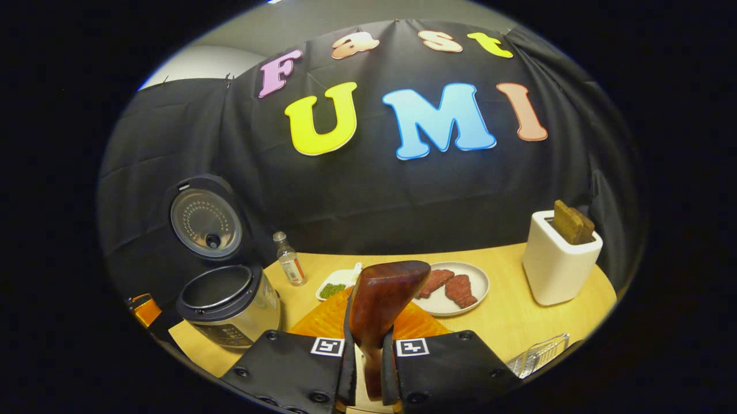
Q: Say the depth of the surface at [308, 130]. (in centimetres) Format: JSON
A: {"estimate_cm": 61.4}
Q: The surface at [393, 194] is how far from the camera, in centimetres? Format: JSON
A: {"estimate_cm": 62.0}
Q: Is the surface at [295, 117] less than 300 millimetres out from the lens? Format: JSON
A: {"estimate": false}
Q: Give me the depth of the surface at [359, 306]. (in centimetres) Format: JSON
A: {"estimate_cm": 7.3}
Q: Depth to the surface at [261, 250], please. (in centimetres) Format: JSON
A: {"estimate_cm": 72.5}
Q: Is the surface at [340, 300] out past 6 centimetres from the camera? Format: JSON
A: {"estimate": true}
